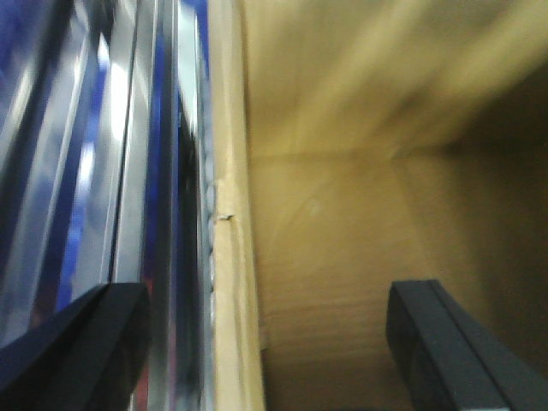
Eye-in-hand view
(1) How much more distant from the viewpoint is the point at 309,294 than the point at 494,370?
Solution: Approx. 27.2 centimeters
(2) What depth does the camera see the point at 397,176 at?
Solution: Approx. 39.7 centimeters
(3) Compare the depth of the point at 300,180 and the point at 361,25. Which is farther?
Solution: The point at 300,180
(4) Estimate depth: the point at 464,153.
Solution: Approx. 40.8 centimeters
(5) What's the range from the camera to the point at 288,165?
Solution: Approx. 40.2 centimeters
